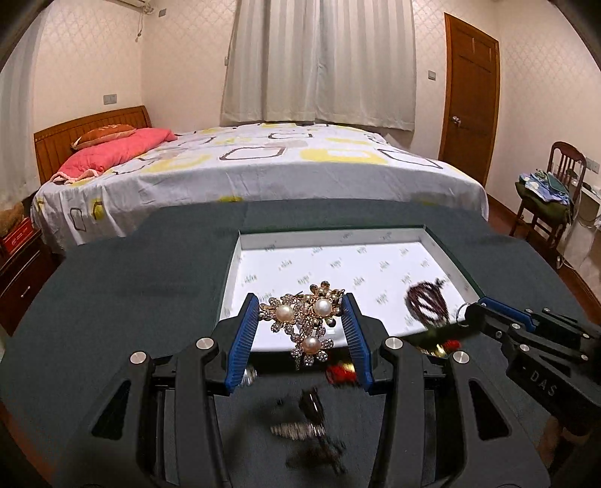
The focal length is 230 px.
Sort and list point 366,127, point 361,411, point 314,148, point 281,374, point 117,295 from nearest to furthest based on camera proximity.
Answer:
point 361,411, point 281,374, point 117,295, point 314,148, point 366,127

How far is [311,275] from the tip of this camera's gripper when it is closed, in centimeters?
19.3

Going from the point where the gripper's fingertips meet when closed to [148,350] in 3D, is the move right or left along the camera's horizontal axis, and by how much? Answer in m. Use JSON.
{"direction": "left", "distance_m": 0.175}

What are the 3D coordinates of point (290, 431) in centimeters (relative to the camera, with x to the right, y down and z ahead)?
(-0.8, 16.0, 14.7)

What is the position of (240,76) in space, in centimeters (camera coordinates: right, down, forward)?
(-49.8, -136.9, 149.6)

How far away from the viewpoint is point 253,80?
1.540 m

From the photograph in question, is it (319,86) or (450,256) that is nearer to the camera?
(450,256)

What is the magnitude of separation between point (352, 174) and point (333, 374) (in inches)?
20.35

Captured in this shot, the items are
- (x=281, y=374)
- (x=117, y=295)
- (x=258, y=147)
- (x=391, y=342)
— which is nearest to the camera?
(x=391, y=342)

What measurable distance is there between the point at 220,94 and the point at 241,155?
1449 mm

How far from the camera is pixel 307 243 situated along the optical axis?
1.235 feet

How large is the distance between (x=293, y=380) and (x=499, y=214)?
2825mm

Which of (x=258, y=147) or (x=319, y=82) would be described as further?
(x=319, y=82)

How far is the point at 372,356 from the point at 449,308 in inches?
10.43

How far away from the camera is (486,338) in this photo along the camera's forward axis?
21.1 cm

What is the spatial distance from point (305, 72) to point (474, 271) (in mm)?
1854

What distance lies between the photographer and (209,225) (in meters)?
0.467

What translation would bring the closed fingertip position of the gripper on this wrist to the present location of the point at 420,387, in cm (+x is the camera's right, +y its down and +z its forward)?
(3.5, 0.8, -7.9)

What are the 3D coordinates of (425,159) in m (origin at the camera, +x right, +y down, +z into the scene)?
(0.499, -0.334, 0.790)

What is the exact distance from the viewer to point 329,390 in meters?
0.185

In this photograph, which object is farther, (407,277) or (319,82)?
(319,82)

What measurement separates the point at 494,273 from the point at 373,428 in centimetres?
35.0

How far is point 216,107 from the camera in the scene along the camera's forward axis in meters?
1.696

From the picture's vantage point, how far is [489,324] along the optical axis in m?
0.111

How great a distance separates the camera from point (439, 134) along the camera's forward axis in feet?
5.989

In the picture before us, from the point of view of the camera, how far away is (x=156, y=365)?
6.3cm

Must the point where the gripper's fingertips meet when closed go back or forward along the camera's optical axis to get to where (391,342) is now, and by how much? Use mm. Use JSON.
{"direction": "back", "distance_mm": 56}
